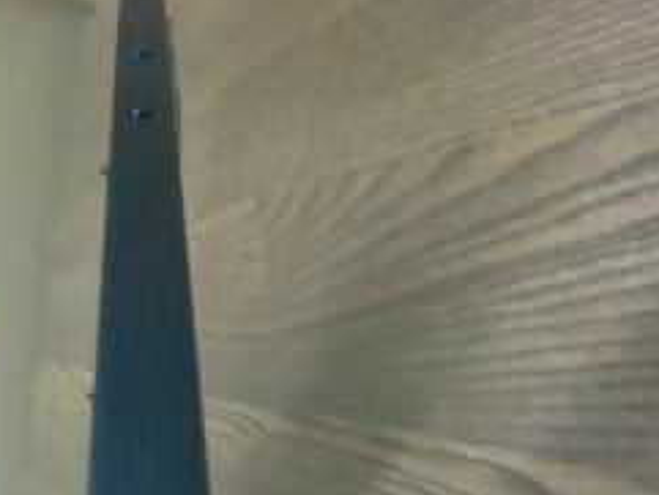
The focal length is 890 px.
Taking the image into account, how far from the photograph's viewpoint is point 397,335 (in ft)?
1.304

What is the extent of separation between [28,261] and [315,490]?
1.986 ft

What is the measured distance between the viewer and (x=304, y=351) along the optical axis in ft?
1.505

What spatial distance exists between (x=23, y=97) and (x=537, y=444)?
2.574 feet

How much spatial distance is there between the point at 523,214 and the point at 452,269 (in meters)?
0.041

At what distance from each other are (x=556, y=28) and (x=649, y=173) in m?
0.074

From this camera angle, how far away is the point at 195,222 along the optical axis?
0.600 metres

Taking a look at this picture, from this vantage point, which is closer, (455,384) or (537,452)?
(537,452)

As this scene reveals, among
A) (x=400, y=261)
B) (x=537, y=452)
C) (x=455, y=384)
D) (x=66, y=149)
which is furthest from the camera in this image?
(x=66, y=149)

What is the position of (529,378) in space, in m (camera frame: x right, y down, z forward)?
(0.068, 0.046, 0.330)

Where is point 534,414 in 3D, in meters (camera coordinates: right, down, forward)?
(0.069, 0.058, 0.325)

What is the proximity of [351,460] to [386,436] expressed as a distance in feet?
0.092

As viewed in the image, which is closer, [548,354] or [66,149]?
[548,354]

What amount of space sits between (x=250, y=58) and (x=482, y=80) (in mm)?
228

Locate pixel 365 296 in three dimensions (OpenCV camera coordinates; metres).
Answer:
(0.015, 0.023, 0.422)

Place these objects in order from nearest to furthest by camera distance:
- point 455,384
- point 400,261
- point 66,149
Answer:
point 455,384
point 400,261
point 66,149

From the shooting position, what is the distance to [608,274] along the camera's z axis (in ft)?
1.016

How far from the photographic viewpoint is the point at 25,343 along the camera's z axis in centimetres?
92.1

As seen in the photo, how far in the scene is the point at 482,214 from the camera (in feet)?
1.196

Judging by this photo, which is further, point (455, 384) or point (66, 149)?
point (66, 149)

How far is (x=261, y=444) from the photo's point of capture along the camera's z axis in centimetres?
48.2

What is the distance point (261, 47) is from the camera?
1.832ft

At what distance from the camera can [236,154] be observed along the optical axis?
1.841ft
